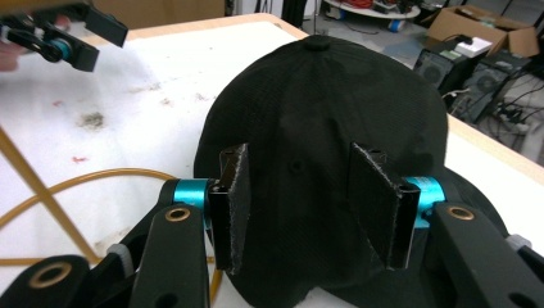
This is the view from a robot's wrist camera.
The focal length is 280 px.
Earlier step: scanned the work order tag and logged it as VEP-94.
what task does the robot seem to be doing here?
handling a black cap

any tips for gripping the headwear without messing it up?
Pinch the fabric gently and lift slowly so the crown doesn't get crushed.

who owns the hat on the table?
Can't tell from the photo who owns it.

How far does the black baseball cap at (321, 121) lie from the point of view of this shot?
Estimated at 13.4 cm.

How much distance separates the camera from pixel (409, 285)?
16.5 cm.

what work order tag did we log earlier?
The logged work order tag was VEP-94.

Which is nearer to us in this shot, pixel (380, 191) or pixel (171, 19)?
Pixel (380, 191) is in front.

